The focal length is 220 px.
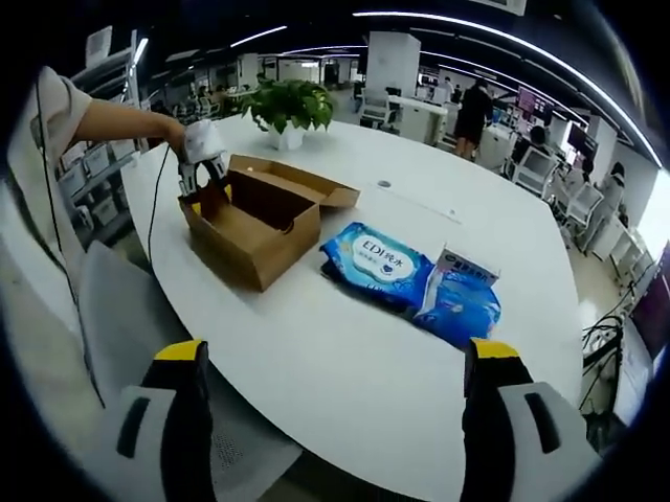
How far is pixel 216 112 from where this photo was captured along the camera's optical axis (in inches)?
181.41

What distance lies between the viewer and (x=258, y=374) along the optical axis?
24.8cm

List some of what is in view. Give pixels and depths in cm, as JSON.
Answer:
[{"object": "blue wet-wipe packs", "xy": [414, 282], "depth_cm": 32.7}, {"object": "tabletop", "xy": [314, 345], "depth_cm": 28.6}, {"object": "potted plant", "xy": [283, 105], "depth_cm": 64.1}]

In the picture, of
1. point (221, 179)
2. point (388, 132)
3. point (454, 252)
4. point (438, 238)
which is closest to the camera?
point (454, 252)

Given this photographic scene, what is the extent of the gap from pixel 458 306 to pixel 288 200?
34.9 centimetres

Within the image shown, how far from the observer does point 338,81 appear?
4.82m

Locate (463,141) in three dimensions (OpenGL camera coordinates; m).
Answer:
(1.547, 1.283, -2.132)

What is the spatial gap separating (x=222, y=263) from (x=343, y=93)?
6.13 m

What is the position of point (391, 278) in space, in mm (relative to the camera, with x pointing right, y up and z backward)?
(85, -49, -332)

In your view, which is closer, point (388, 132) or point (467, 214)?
point (467, 214)

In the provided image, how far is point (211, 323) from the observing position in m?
0.29

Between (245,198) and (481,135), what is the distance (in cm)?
287.3

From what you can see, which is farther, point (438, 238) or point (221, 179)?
point (438, 238)

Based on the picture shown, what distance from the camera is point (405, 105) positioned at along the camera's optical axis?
255.4 cm

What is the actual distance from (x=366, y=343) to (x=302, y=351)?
0.09 meters

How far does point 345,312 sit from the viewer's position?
0.33 meters

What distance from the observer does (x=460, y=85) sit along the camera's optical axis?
4.08 metres

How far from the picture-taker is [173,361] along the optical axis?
0.07 meters
